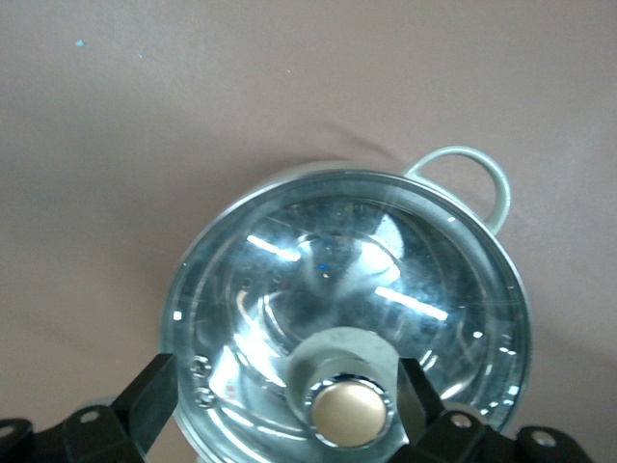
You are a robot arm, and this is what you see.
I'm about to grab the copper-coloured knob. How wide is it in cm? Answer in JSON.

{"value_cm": 3.7}

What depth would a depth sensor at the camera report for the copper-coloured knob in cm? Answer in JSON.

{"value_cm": 18.6}

